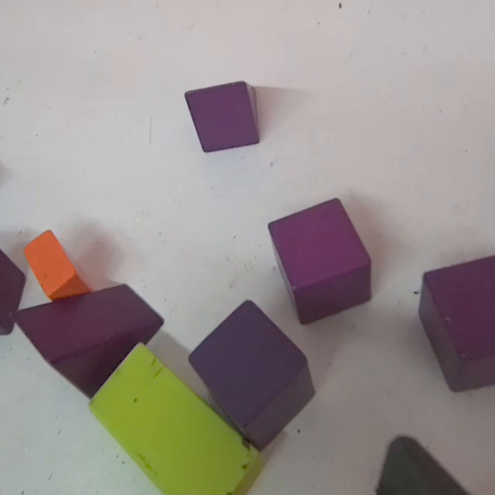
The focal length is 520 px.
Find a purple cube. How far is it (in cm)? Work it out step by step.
Location: (248, 362)
Edges: (211, 332), (294, 415)
Size in pixels = √((294 − 211)² + (415 − 332)²) = 117 px
Real size ≈ 3.9 cm
Depth = focal length × real size ÷ size in pixels = 520 × 3.9 ÷ 117 = 17.3 cm
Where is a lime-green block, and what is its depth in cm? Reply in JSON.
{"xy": [197, 459], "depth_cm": 17.8}
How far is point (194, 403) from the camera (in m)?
0.189
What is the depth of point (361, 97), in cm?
27.4
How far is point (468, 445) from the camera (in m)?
0.171
